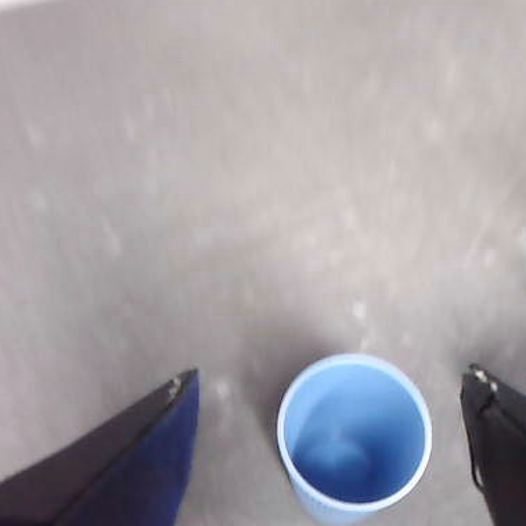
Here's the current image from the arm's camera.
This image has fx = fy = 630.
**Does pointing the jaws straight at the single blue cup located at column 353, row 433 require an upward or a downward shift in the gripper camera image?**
down

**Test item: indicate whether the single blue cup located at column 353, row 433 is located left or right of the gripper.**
right

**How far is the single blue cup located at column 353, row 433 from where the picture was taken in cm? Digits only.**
43

